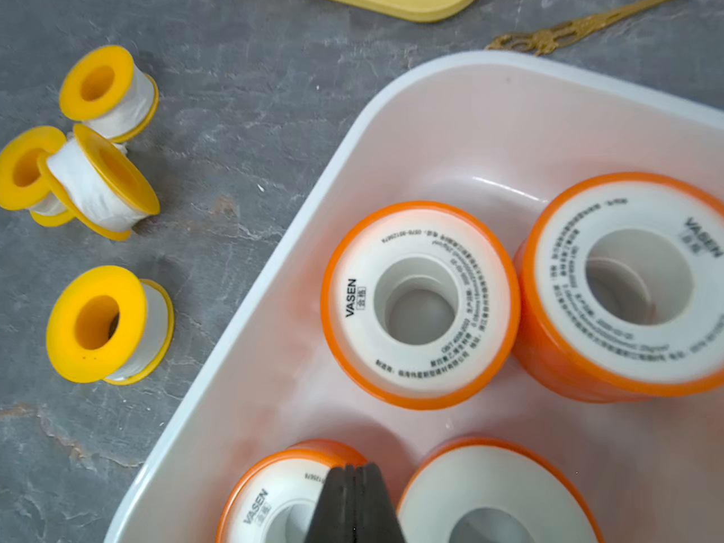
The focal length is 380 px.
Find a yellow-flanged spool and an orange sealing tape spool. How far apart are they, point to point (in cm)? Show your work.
Yellow-flanged spool: at (111, 319), depth ~ 21.6 cm
Orange sealing tape spool: at (643, 267), depth ~ 13.1 cm
Gap in the image plane ~ 24.1 cm
Depth gap = 21.6 - 13.1 = 8.5 cm
Distance = sqrt(gap in the image plane**2 + depth gap**2) = sqrt(24.1**2 + 8.5**2) = 25.6 cm
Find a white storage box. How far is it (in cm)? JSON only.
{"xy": [722, 481], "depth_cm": 13.5}
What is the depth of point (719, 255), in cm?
11.9
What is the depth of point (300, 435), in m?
0.18
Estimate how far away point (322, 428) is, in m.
0.18
